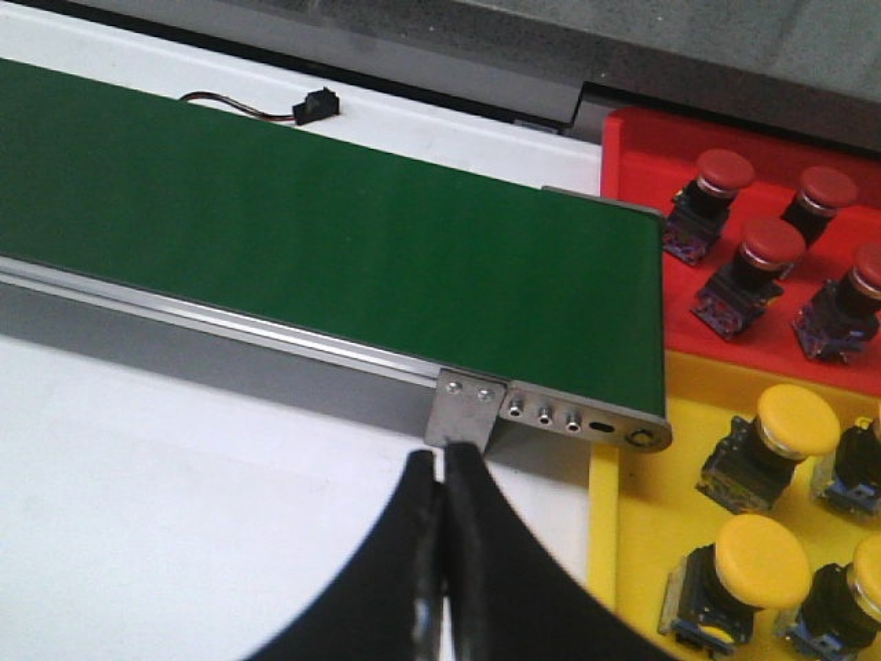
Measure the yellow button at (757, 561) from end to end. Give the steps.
Physical span ≈ 3.7 cm
Edges: (715, 561), (807, 561)
Span in pixels = 807 - 715 = 92 px
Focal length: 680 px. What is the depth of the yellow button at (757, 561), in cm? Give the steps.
Distance = focal length · physical span / span in pixels = 680 · 3.7 / 92 = 27.3 cm
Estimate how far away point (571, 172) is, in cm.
54.9
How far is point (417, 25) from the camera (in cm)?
53.8
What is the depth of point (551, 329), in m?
0.348
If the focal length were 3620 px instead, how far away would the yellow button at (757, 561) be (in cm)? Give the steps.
Distance = focal length · physical span / span in pixels = 3620 · 3.7 / 92 = 145.6 cm
